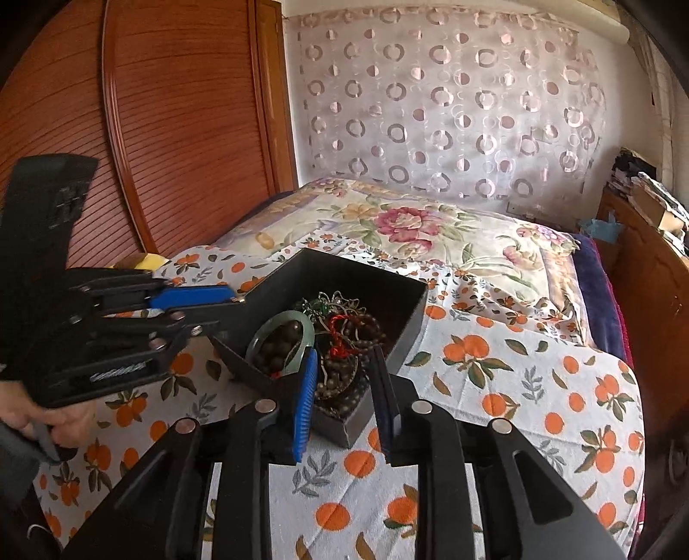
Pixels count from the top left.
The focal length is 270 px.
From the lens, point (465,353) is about 21.3 cm away.
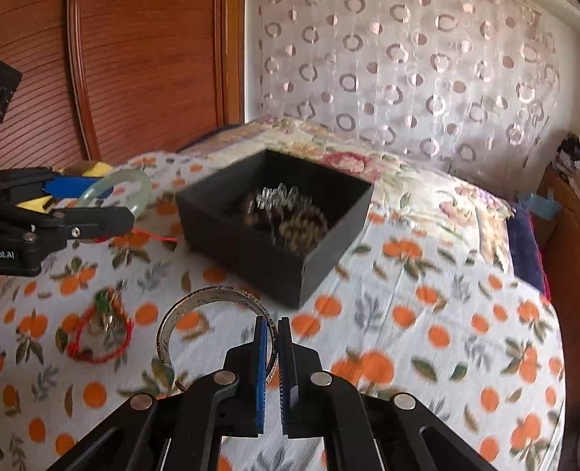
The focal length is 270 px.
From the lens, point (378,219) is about 28.8 cm away.
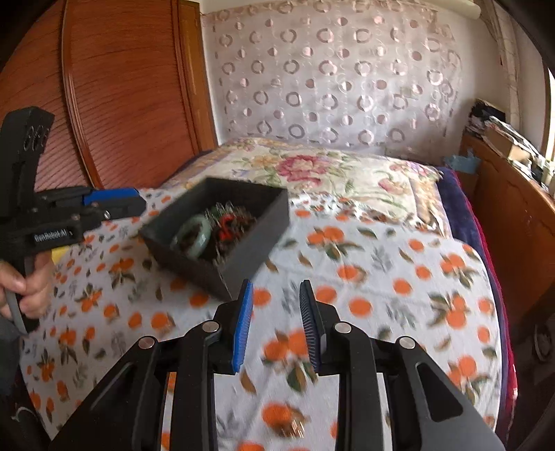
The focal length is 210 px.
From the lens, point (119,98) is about 61.8 cm away.
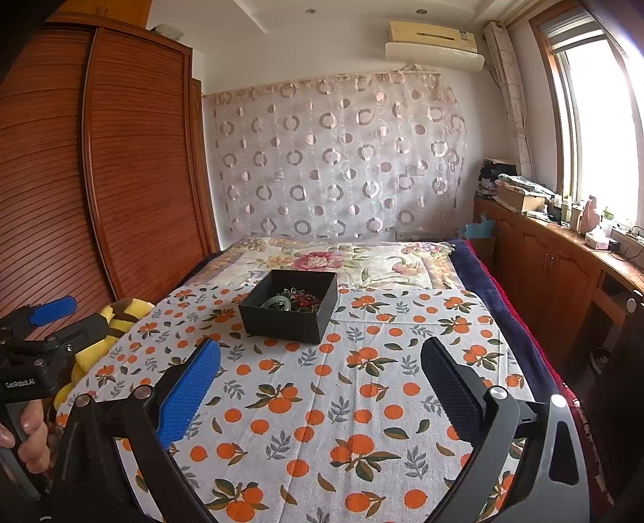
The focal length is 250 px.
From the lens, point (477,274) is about 101.2 cm away.
